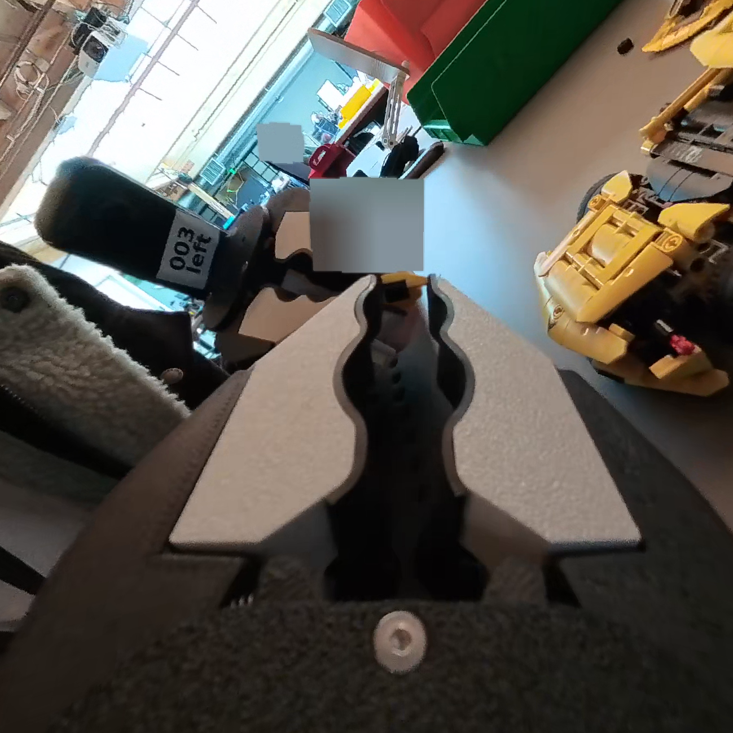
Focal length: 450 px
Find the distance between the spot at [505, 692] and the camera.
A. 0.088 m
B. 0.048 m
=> B. 0.048 m
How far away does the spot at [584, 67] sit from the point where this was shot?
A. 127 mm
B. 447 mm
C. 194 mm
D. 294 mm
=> B. 447 mm
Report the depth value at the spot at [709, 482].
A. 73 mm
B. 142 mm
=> B. 142 mm
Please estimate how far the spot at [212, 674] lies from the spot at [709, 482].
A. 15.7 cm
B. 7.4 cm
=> A. 15.7 cm
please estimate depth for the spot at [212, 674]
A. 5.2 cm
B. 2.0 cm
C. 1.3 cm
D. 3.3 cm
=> A. 5.2 cm
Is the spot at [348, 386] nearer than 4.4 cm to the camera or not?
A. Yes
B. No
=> B. No
